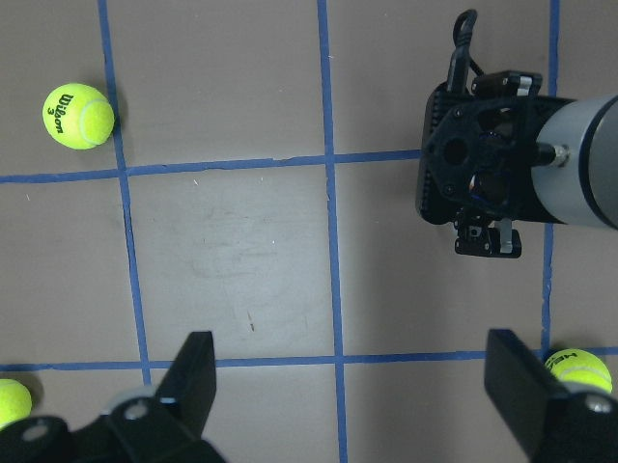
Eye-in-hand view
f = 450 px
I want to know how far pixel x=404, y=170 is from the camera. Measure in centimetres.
50.1cm
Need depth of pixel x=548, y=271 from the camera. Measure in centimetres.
50.3cm
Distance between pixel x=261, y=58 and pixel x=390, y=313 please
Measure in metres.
0.323m
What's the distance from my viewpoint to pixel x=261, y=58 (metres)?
0.496m
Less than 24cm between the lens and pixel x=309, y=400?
no
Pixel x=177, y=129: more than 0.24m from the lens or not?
yes
